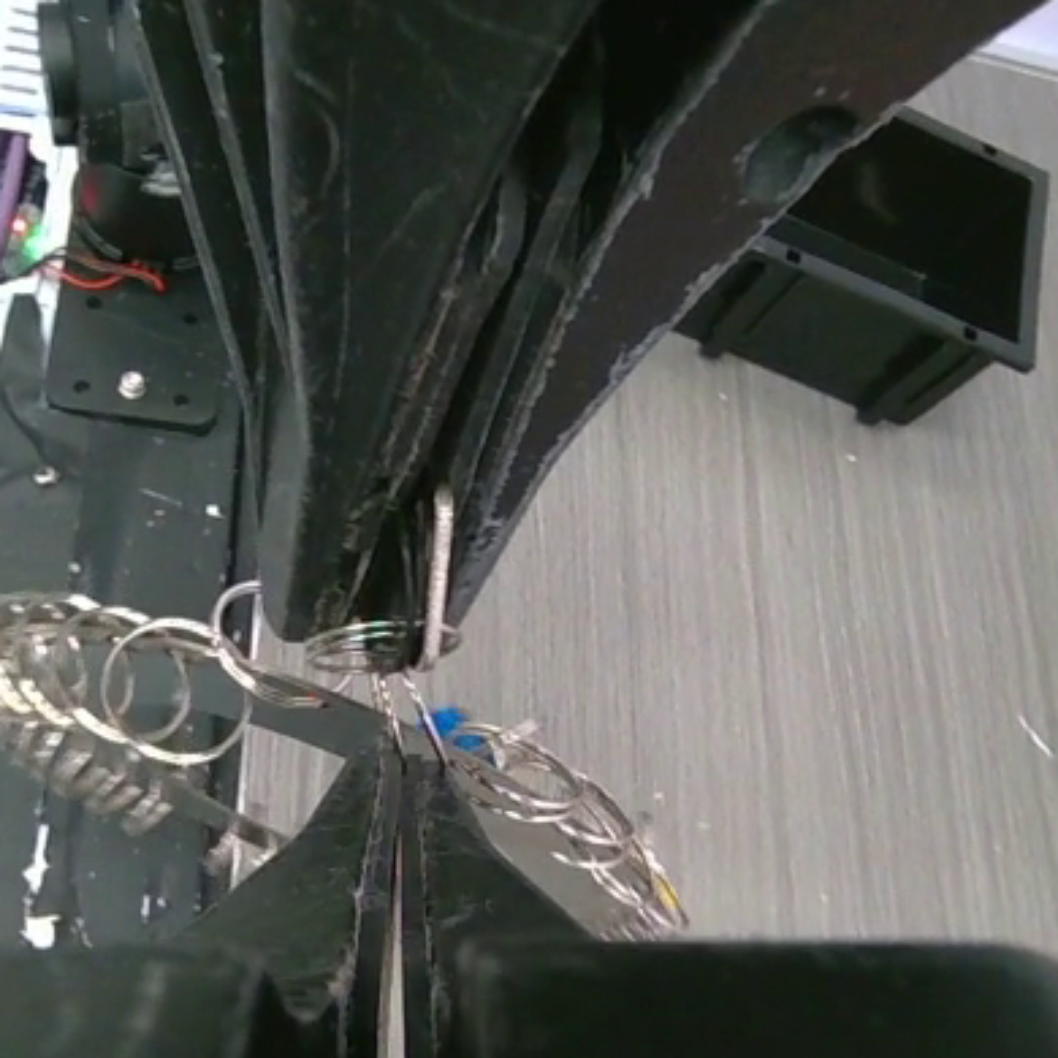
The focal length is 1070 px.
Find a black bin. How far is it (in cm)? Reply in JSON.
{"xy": [893, 212], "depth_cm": 54.0}
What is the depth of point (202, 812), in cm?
39.5
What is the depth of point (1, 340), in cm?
43.5
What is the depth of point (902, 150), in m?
0.507
